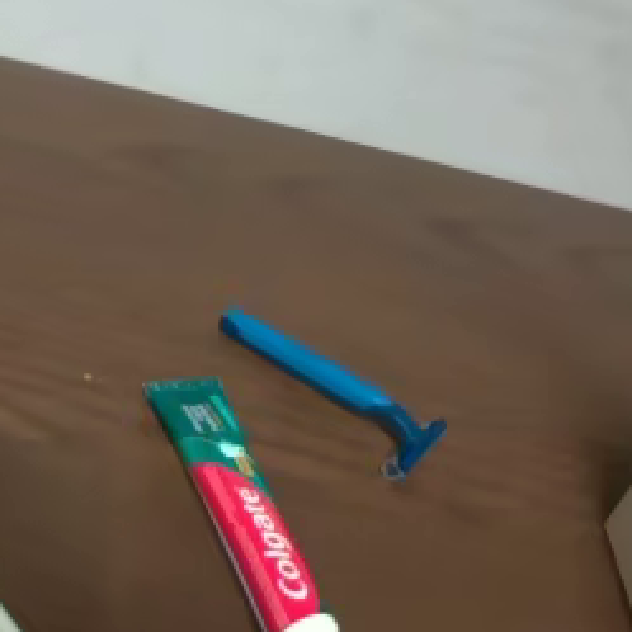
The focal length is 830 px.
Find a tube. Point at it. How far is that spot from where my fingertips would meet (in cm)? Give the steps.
Where the fingertips would meet: pixel (242, 537), depth ≈ 9.5 cm
Tube: pixel (189, 399), depth ≈ 33.4 cm
Ahead = object depth - fingertip depth = 33.4 - 9.5 = 23.9 cm
Right of the fingertips ≈ -2.4 cm
Down from the fingertips ≈ 2.9 cm
Total distance = sqrt(ahead^2 + right^2 + down^2) = sqrt(23.9^2 + (-2.4)^2 + 2.9^2) = 24.2 cm
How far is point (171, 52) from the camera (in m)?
0.594
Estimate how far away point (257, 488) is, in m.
0.301
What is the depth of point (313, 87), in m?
0.603
